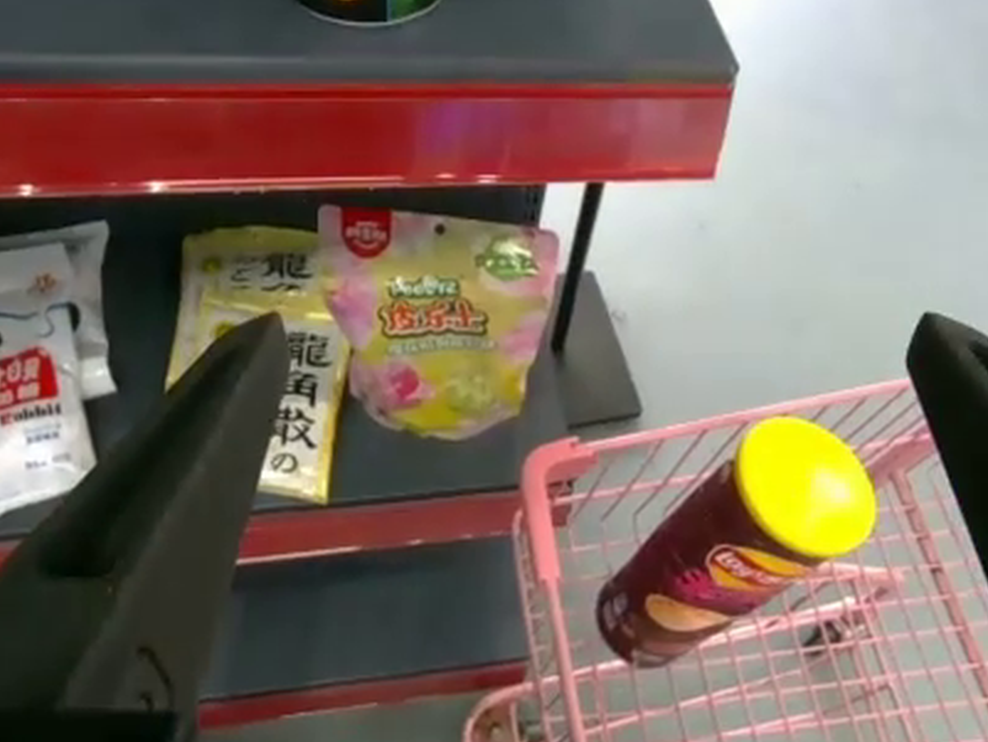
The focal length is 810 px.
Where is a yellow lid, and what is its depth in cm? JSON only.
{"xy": [806, 484], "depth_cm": 36.8}
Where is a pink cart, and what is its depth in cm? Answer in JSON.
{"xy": [856, 693], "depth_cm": 110.8}
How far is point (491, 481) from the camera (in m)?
0.671
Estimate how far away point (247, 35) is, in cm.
30.3
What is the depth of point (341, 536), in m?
0.657
